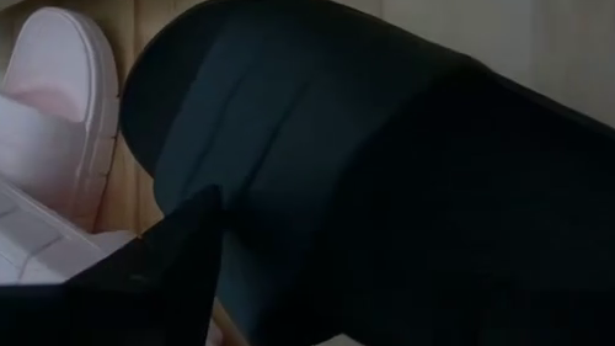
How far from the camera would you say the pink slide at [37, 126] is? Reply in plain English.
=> Approximately 20.7 cm.
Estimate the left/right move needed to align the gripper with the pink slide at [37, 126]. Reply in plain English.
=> It comes to 12.5 cm left.
